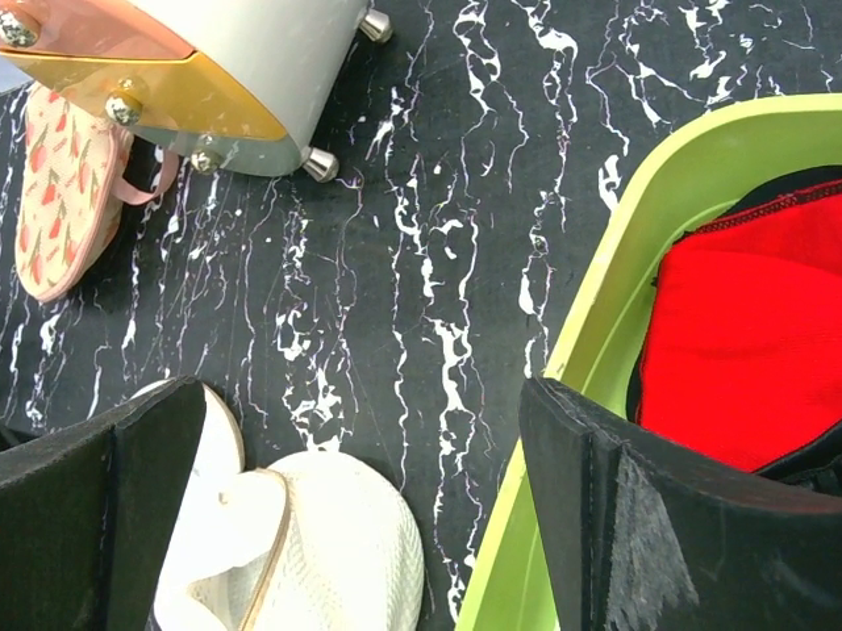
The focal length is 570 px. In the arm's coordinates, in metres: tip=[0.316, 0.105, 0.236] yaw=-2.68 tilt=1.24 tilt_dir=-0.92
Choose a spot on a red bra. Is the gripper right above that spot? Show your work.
Red bra: pixel (793, 342)
Where the gripper would land: (550, 451)
Error right in the image ≈ 0.125 m
Error up in the image ≈ 0.037 m
Image right, in the arm's axes = (cos(yaw), sin(yaw)) = (cos(-2.68), sin(-2.68)) = (-0.895, -0.445)
Image up, in the arm's axes = (-sin(yaw), cos(yaw)) = (0.445, -0.895)
Move = error right × image right + error up × image up = 0.125 × (-0.895, -0.445) + 0.037 × (0.445, -0.895) = (-0.095, -0.089) m
New position = tip + move = (0.316, 0.105) + (-0.095, -0.089) = (0.221, 0.016) m
Distance to move = √((-0.095)² + (-0.089)²) = 0.130 m
Lined up (within 0.02 m)? 0.130 ≥ 0.02, so no
